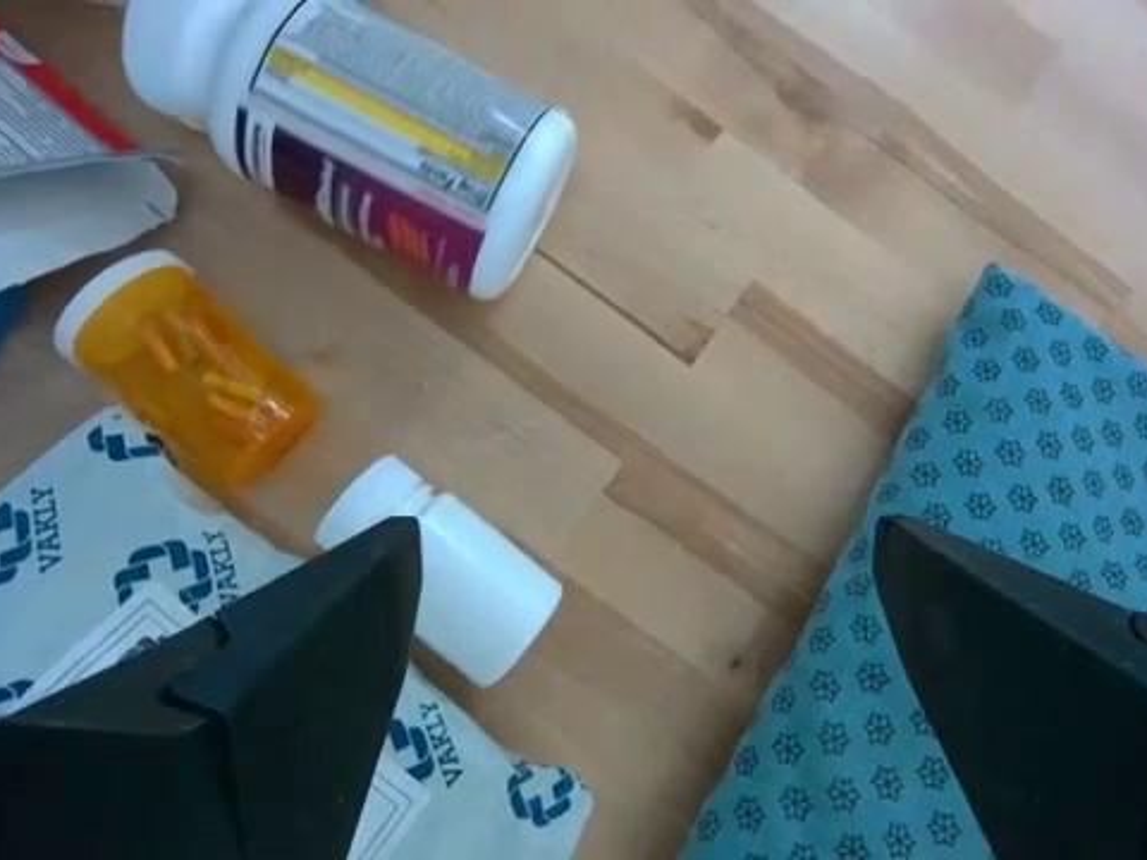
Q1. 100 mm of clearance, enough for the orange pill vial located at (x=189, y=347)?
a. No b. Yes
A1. b

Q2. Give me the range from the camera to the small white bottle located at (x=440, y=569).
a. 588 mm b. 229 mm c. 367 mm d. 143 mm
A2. b

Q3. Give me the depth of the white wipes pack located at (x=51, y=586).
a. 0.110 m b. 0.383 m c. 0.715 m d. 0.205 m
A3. d

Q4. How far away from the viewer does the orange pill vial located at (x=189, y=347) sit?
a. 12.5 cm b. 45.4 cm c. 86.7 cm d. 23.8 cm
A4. d

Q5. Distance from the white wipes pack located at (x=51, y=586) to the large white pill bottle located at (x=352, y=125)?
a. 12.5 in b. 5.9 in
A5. b

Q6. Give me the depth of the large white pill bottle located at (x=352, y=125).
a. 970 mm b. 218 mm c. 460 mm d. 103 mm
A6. b

